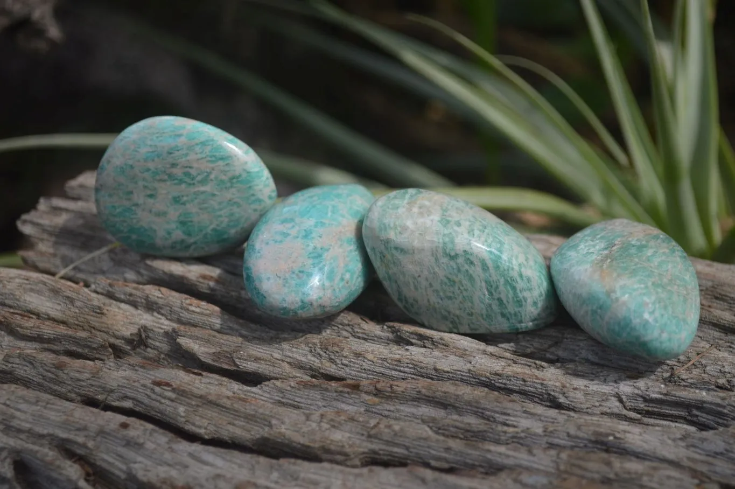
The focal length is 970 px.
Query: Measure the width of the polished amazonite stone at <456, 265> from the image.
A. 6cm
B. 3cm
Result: B
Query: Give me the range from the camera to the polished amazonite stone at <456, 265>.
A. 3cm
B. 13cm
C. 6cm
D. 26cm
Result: D
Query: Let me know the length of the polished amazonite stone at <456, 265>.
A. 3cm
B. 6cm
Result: B
